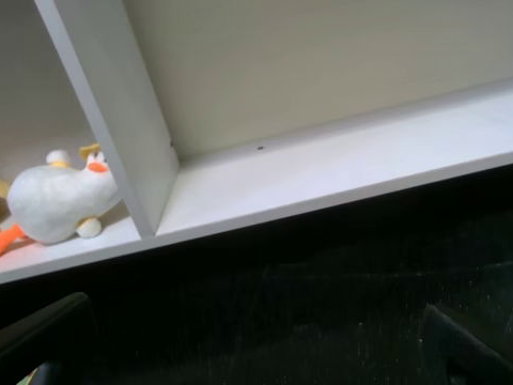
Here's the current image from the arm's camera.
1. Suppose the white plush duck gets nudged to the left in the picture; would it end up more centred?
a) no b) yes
a
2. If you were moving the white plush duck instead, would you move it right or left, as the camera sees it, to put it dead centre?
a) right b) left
a
